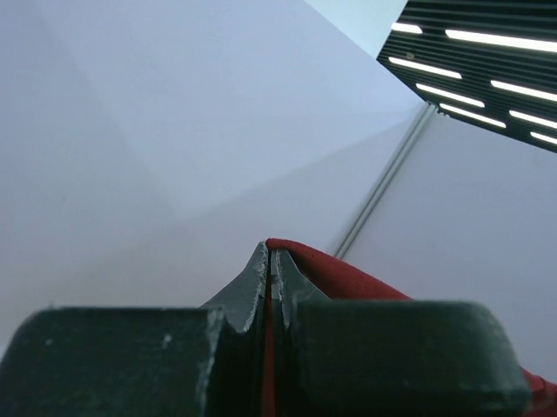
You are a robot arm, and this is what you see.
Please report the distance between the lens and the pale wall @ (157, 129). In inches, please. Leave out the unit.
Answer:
26.9
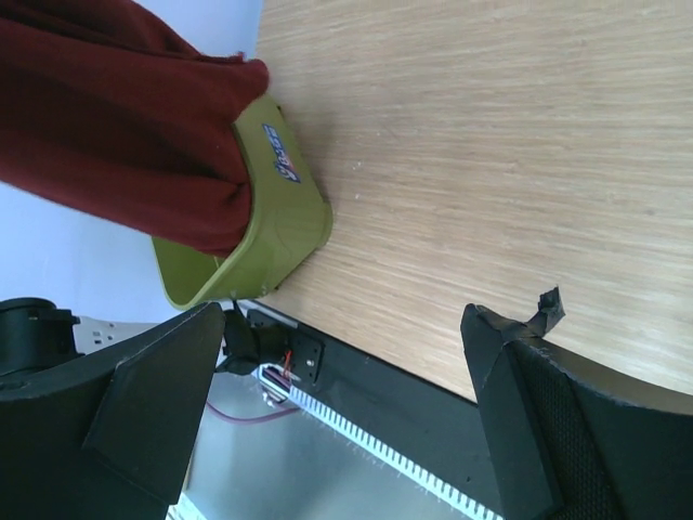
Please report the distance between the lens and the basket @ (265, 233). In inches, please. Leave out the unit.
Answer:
21.9
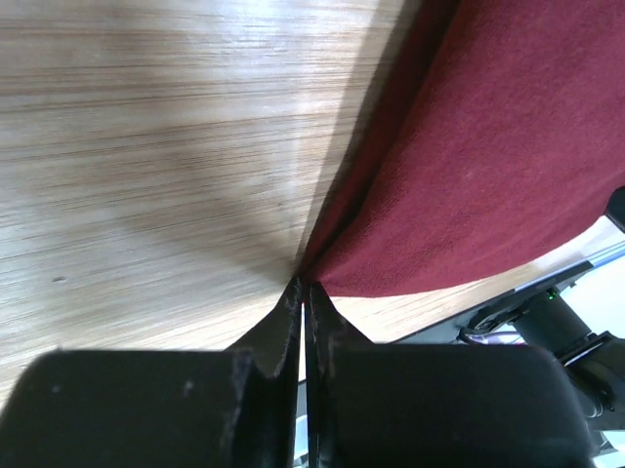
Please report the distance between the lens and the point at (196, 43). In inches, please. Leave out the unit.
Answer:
2.5
